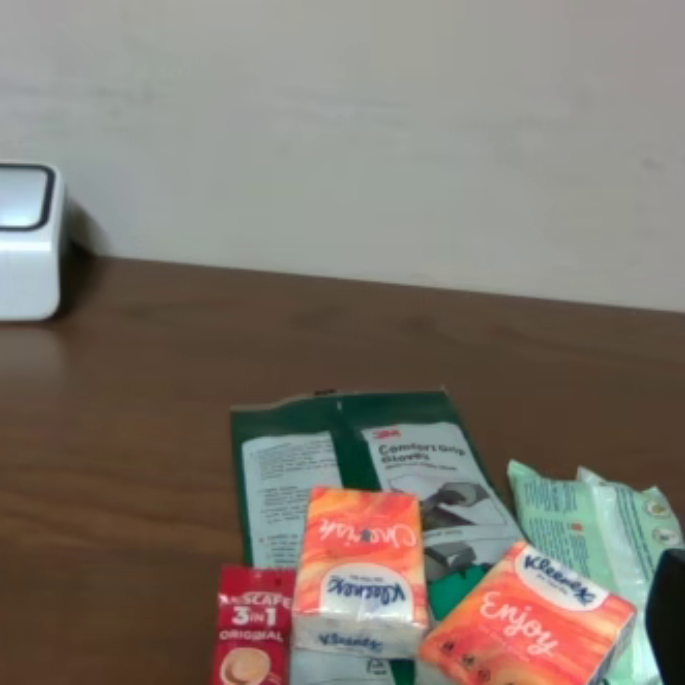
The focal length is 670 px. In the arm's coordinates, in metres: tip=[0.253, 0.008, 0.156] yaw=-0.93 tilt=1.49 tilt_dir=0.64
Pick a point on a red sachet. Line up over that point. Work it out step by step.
Red sachet: at (251, 659)
Where the gripper would land: below the picture
Gap right in the picture ≈ -0.009 m
Gap up in the picture ≈ 0.103 m
Picture right, in the arm's axes = (cos(yaw), sin(yaw)) = (cos(-0.93), sin(-0.93)) = (0.598, -0.802)
Picture up, in the arm's axes = (-sin(yaw), cos(yaw)) = (0.802, 0.598)
Move = gap right × picture right + gap up × picture up = -0.009 × (0.598, -0.802) + 0.103 × (0.802, 0.598) = (0.077, 0.069) m
New position = tip + move = (0.253, 0.008) + (0.077, 0.069) = (0.330, 0.077) m
Length of the move = √(0.077² + 0.069²) = 0.103 m
Lined up before moving (within 0.02 m)? 0.103 ≥ 0.02, so no
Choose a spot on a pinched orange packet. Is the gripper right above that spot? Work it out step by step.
Pinched orange packet: at (518, 652)
Where the gripper would land: below the picture
Gap right in the picture ≈ 0.086 m
Gap up in the picture ≈ 0.093 m
Picture right, in the arm's axes = (cos(yaw), sin(yaw)) = (cos(-0.93), sin(-0.93)) = (0.598, -0.802)
Picture up, in the arm's axes = (-sin(yaw), cos(yaw)) = (0.802, 0.598)
Move = gap right × picture right + gap up × picture up = 0.086 × (0.598, -0.802) + 0.093 × (0.802, 0.598) = (0.126, -0.013) m
New position = tip + move = (0.253, 0.008) + (0.126, -0.013) = (0.379, -0.005) m
Length of the move = √(0.126² + (-0.013)²) = 0.127 m
Lined up (within 0.02 m)? 0.127 ≥ 0.02, so no
